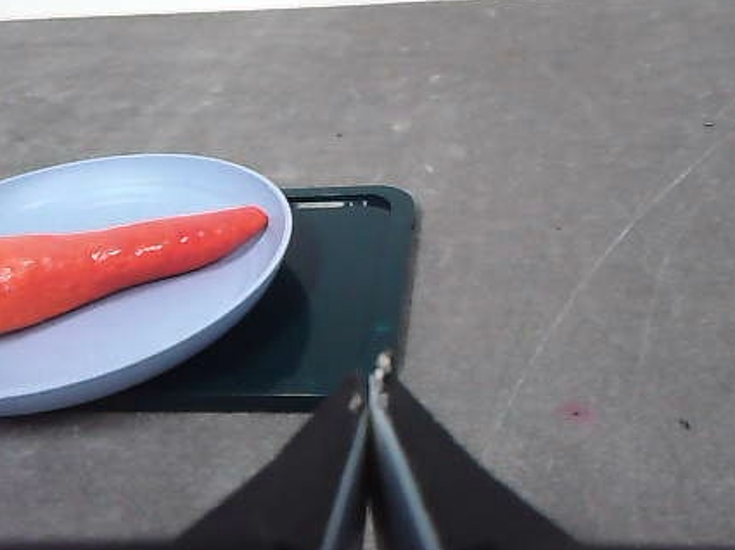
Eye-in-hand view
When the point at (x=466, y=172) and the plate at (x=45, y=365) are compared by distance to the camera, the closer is the plate at (x=45, y=365).
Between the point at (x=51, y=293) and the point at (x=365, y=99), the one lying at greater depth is the point at (x=365, y=99).
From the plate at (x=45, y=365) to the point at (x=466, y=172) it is twenty-five centimetres.
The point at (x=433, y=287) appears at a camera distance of thirty-six centimetres.
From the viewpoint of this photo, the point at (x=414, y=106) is fifty-three centimetres away.
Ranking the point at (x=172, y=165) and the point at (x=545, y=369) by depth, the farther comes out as the point at (x=172, y=165).
